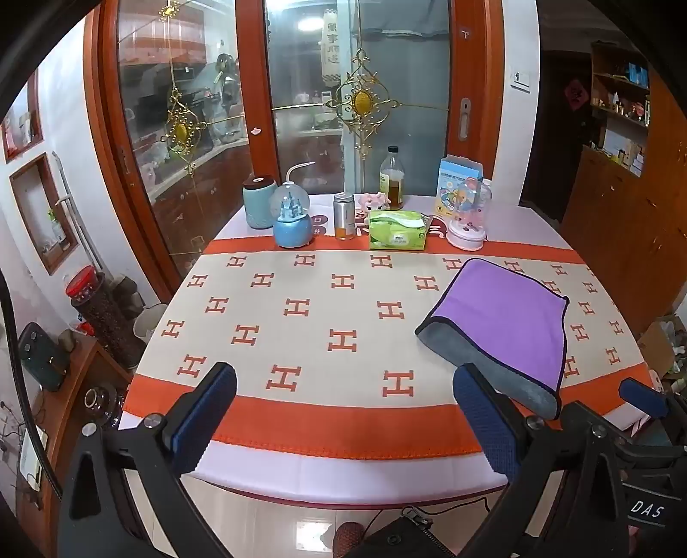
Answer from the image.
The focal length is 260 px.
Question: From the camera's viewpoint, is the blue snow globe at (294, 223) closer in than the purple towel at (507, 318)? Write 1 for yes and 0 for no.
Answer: 0

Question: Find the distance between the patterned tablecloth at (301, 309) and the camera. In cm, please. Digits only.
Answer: 50.1

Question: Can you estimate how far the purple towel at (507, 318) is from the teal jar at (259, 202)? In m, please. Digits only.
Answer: 0.673

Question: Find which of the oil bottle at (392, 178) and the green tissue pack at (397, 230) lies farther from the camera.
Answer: oil bottle

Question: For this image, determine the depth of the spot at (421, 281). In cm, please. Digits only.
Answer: 54.8

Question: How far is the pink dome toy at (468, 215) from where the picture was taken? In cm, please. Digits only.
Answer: 58.9

